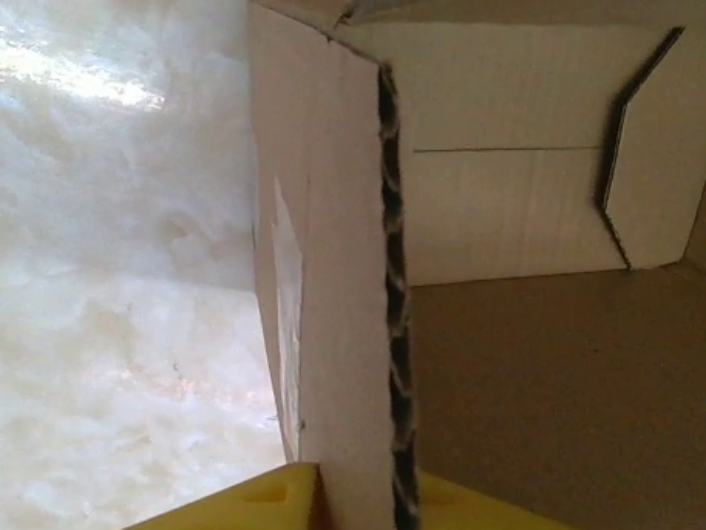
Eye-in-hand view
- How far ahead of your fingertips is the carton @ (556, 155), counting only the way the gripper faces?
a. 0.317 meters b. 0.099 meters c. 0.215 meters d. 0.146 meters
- c
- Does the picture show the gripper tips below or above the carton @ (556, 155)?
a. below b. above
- a
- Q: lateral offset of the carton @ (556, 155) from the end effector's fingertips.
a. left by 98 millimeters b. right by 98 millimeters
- b
